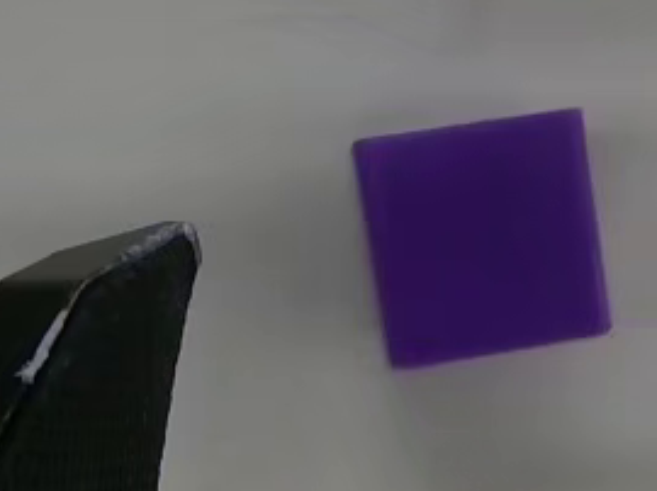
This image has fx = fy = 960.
Looking at the picture, what's the actual width of the loose purple block, in meters? Leave out the unit.
0.029
The loose purple block — depth, in meters? Leave out the unit.
0.118
